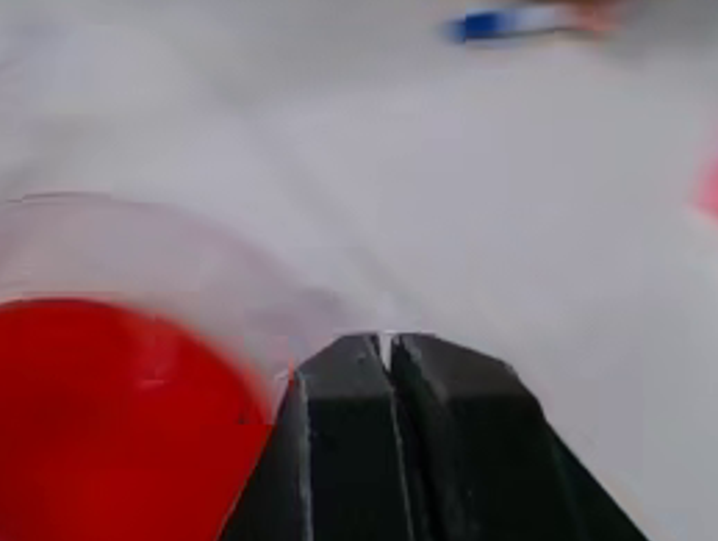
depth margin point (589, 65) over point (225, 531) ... 493 mm
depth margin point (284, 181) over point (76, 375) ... 195 mm
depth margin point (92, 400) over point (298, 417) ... 150 mm
